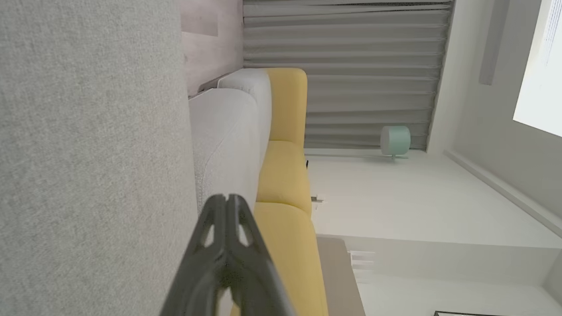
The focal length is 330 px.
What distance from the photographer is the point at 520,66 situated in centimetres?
294.5

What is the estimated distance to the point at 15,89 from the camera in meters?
0.112

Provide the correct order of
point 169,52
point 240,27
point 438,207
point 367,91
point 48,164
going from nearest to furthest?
1. point 48,164
2. point 169,52
3. point 438,207
4. point 240,27
5. point 367,91

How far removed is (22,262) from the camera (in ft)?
0.374

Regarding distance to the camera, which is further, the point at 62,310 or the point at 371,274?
the point at 371,274

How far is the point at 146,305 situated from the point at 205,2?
1.924m

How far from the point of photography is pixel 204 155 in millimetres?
671

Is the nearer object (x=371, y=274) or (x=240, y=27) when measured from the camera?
(x=371, y=274)

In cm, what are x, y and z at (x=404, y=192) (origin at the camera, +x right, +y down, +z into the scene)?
(96.9, 27.9, 278.1)

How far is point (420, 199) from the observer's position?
2.647 m

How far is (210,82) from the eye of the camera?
1.922 m

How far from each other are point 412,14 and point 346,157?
4.893 feet

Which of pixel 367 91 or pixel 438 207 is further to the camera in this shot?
pixel 367 91

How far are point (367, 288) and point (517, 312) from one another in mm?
800

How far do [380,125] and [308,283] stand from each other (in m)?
2.866

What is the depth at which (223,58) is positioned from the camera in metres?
2.413

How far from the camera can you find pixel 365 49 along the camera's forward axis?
11.600 ft

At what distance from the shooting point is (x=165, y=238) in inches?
10.60

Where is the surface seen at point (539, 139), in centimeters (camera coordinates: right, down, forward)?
(187.3, -13.2, 266.8)

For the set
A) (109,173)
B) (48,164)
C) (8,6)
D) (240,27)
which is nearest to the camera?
(8,6)

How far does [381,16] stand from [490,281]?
2.517m

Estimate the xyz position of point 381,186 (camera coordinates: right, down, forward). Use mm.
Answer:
(820, 240, 2868)

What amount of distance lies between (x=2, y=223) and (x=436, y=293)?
2.324 m
